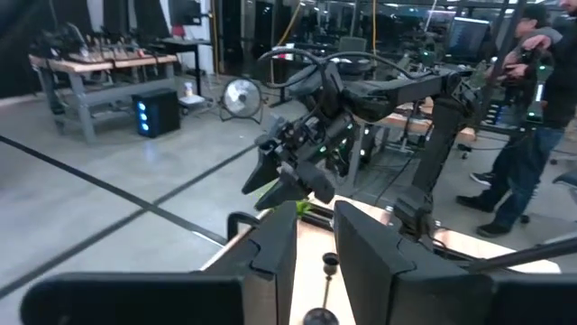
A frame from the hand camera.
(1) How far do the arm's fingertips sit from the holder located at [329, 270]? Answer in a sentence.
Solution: Measured at the fingertips, my distance to the holder located at [329, 270] is 17.3 inches.
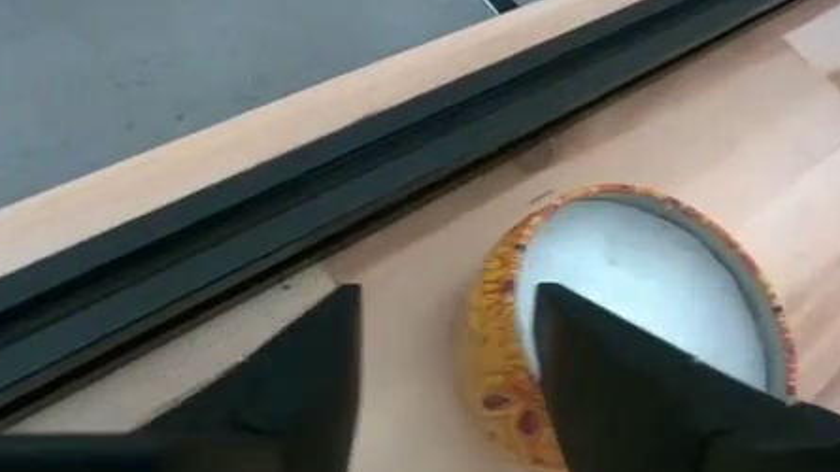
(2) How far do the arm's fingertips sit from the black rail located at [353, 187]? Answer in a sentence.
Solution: Measured at the fingertips, my distance to the black rail located at [353, 187] is 2.1 inches.
